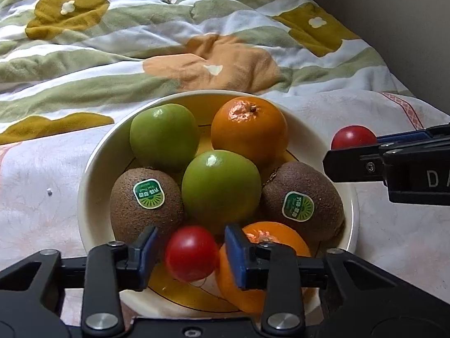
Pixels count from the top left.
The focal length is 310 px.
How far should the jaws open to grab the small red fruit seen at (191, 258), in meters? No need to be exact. 0.03
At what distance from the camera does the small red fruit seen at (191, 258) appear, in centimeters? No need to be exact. 15
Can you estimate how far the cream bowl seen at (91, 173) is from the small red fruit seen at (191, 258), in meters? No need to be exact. 0.11
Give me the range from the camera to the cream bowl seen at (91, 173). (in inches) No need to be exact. 9
